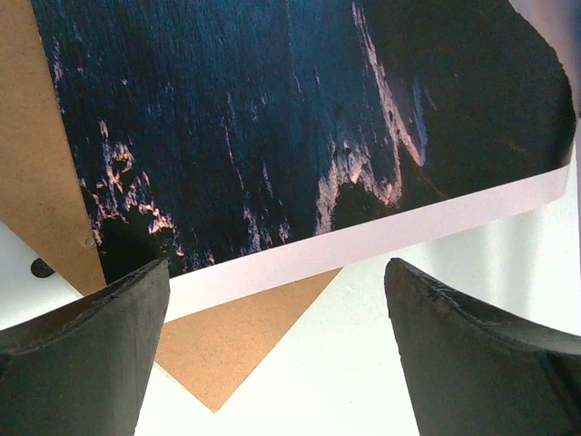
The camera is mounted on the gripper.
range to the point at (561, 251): 41.1 centimetres
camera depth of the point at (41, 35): 11.6 centimetres
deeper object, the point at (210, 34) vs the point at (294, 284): The point at (294, 284)
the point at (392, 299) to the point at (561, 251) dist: 36.6 centimetres
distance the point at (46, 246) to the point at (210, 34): 9.6 centimetres
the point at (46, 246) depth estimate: 12.5 centimetres
